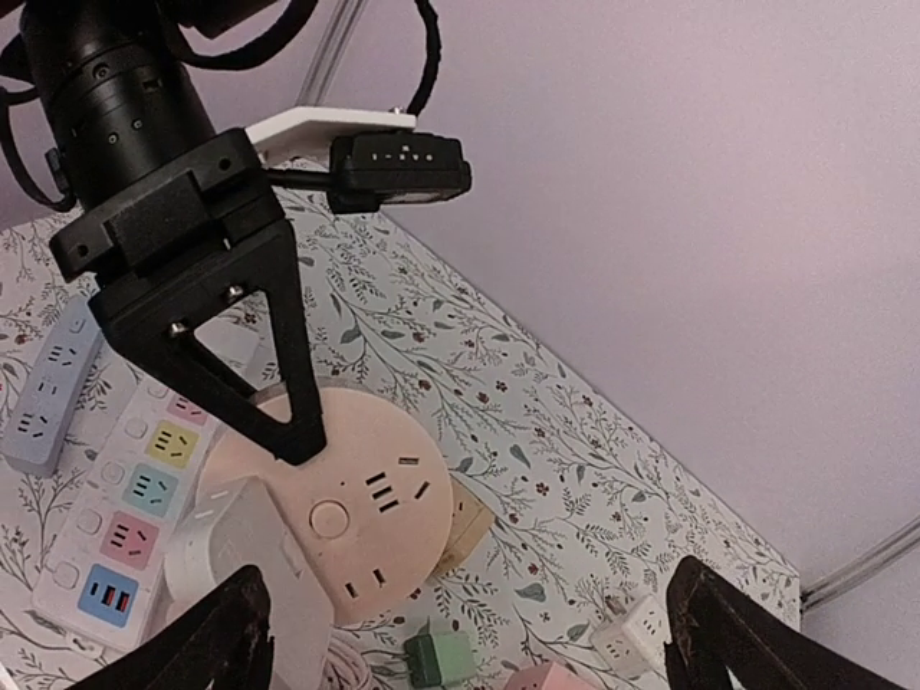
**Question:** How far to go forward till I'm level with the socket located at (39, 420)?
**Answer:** The socket located at (39, 420) is 156 mm ahead.

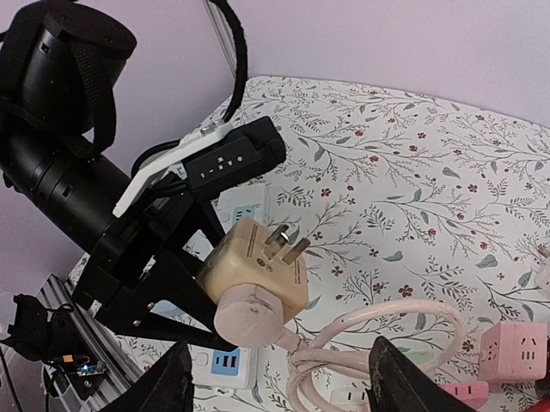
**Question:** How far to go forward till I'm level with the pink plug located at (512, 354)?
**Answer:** The pink plug located at (512, 354) is 50 mm ahead.

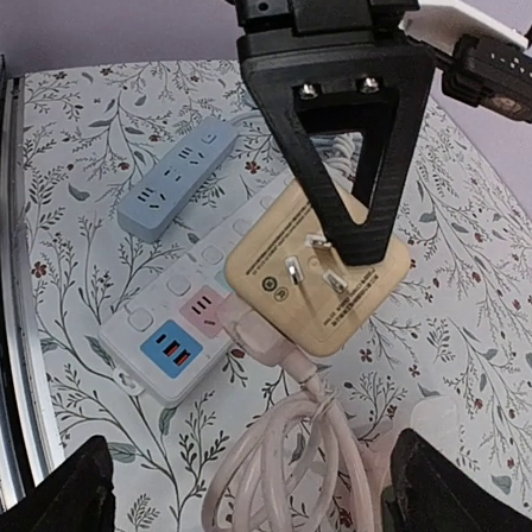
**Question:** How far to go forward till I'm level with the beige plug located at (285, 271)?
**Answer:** The beige plug located at (285, 271) is 68 mm ahead.

